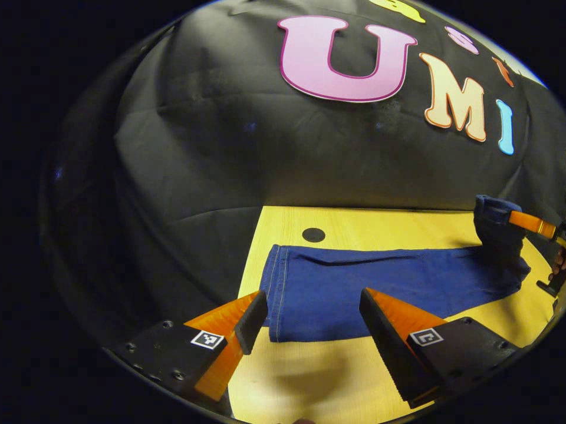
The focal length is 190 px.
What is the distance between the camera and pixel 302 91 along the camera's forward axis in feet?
1.072

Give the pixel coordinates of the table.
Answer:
[313,377]

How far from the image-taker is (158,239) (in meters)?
0.524

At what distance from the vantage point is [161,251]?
52.8 cm

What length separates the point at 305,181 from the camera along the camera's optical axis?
0.480m

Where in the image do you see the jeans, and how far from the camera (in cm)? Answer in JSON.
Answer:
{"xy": [384, 279], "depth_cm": 29.4}

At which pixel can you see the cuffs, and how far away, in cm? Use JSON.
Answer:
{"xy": [278, 288], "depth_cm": 30.7}

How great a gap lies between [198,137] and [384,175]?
486mm

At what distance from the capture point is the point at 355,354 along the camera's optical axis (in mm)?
181

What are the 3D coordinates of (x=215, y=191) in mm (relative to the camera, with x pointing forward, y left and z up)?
(492, 186, 63)

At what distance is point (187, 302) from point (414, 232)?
31.87 inches

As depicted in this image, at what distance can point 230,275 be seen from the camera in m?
0.668

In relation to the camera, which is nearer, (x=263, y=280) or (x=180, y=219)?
(x=263, y=280)

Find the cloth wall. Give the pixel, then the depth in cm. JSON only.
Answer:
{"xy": [267, 153], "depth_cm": 43.3}

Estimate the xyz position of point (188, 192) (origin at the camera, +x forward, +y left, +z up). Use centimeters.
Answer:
(48.0, 26.7, 6.1)

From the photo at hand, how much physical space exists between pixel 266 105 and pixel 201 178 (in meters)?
0.263

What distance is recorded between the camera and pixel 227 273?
65.9cm

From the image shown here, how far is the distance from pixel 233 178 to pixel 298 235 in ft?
0.768

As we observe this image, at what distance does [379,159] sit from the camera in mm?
411

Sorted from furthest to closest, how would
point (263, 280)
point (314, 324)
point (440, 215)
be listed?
point (440, 215) > point (263, 280) > point (314, 324)

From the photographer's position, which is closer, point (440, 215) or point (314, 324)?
point (314, 324)
